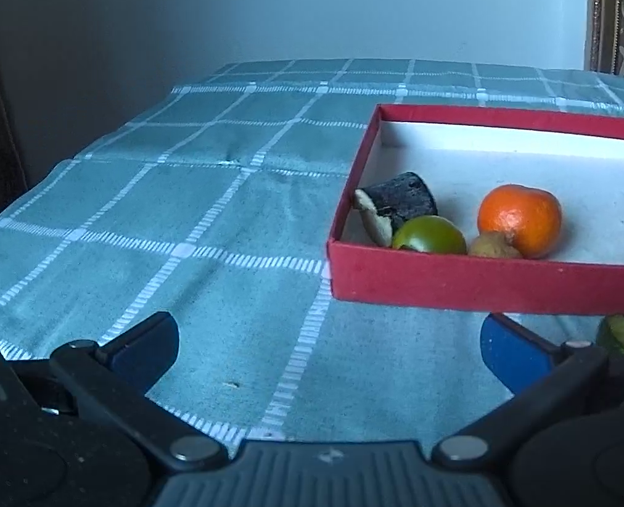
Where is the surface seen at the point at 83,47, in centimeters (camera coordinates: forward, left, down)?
(77.8, 46.8, -40.3)

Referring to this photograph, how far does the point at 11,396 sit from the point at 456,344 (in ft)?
0.552

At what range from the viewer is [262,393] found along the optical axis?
17.8 centimetres

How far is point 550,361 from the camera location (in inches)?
3.90

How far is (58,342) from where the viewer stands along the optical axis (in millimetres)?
202

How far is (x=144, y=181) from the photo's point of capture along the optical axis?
1.124 ft

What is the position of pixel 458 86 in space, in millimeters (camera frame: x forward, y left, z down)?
(500, -174, -195)

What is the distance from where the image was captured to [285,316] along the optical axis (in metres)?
0.214

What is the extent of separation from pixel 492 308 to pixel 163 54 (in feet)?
2.674

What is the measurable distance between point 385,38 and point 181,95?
1.415 feet

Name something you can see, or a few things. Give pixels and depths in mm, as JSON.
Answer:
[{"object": "red box", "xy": [560, 286], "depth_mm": 178}]

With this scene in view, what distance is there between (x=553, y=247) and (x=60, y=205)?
1.141 ft

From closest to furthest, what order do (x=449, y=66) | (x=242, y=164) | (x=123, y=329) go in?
(x=123, y=329)
(x=242, y=164)
(x=449, y=66)

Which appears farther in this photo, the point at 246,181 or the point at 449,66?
the point at 449,66

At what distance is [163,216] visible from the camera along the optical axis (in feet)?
0.972

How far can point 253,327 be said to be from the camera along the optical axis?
20.8 centimetres

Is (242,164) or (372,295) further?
(242,164)

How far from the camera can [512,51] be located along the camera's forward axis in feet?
2.568
